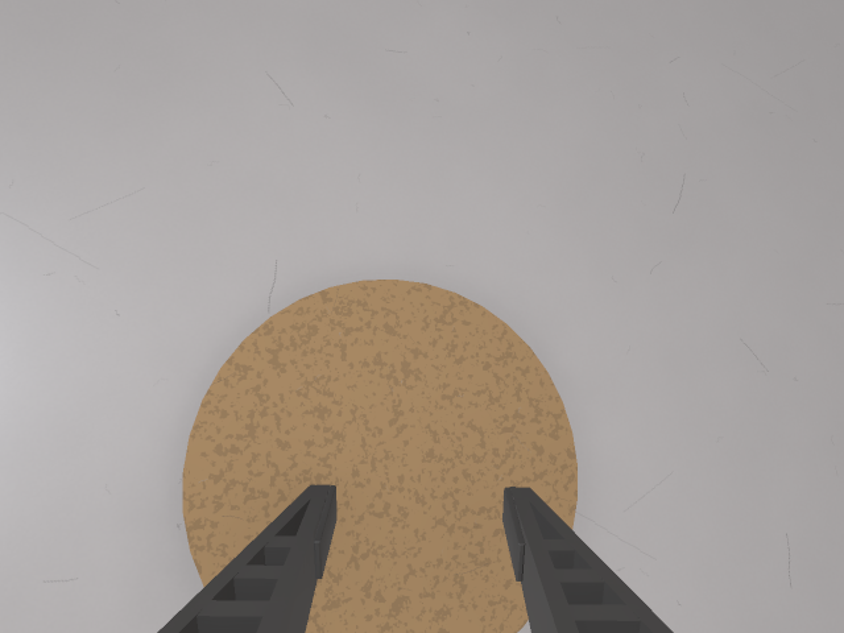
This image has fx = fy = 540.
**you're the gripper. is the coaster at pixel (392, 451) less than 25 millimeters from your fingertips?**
yes

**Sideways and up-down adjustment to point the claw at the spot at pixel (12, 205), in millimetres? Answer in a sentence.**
Adjust 97 millimeters left and 64 millimeters up.

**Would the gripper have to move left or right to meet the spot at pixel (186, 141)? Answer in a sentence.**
For the spot at pixel (186, 141), it's left.

